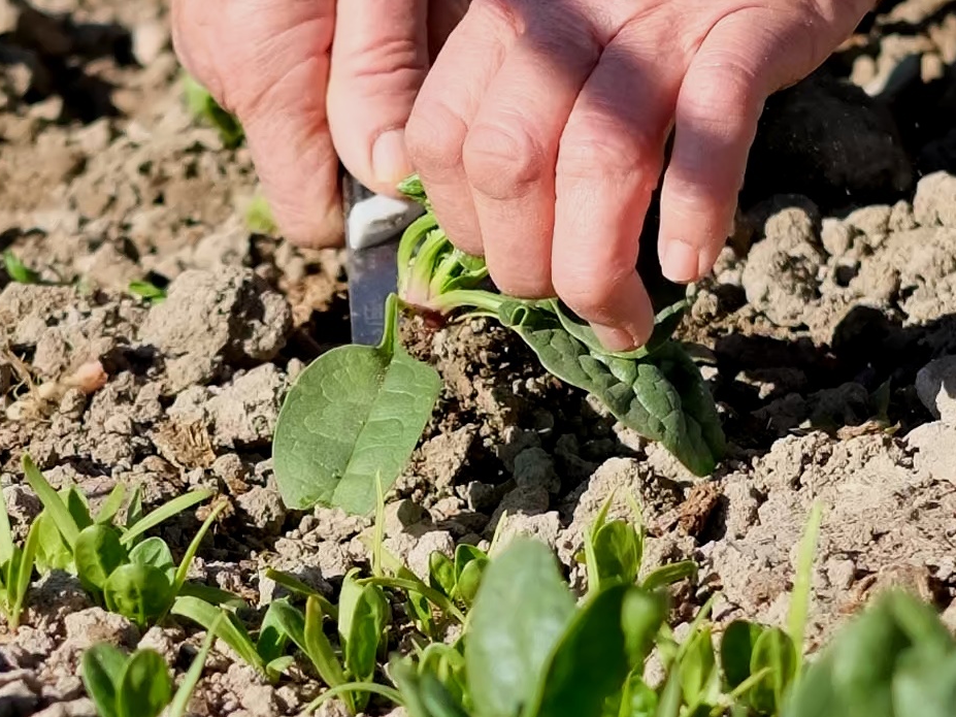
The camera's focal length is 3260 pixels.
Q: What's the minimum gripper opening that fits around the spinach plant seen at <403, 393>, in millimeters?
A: 111 mm wide.
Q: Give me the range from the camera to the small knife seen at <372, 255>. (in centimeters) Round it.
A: I'd estimate 96 cm.
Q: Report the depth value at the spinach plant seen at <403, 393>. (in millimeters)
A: Looks like 887 mm.
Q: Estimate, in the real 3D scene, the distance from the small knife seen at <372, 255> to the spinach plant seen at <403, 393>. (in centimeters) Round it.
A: Roughly 8 cm.
